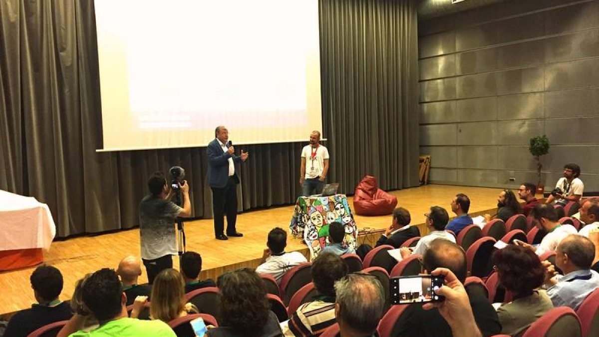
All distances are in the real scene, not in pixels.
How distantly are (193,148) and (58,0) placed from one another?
8.79ft

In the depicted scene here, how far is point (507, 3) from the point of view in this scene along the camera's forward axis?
9508 millimetres

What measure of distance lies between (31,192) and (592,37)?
9.08m

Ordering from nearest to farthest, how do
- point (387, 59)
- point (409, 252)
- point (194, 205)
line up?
point (409, 252), point (194, 205), point (387, 59)

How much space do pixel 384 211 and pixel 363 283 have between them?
5.99 meters

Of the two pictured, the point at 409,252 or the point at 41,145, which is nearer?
the point at 409,252

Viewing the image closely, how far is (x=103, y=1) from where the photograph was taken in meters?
6.38

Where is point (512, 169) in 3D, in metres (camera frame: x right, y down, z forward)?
(4.24, 0.02, 9.69)

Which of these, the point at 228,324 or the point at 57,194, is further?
the point at 57,194

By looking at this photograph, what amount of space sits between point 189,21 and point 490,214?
5.35 meters

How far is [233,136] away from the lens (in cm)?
756

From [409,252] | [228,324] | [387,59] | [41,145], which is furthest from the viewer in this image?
[387,59]

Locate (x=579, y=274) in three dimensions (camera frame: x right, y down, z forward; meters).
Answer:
(1.40, 0.53, 2.43)

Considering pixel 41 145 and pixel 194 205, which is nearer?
pixel 41 145

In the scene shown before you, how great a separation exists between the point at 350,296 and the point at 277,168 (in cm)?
707

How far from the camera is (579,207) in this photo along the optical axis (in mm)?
5434

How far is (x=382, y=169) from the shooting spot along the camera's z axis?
10.0m

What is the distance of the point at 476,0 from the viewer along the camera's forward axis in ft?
30.6

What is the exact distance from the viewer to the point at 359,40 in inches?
372

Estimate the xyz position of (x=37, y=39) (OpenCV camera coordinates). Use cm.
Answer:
(-330, -163, 614)

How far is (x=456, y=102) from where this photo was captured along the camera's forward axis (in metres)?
10.5

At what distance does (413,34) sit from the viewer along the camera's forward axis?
34.2ft

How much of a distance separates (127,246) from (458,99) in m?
7.58
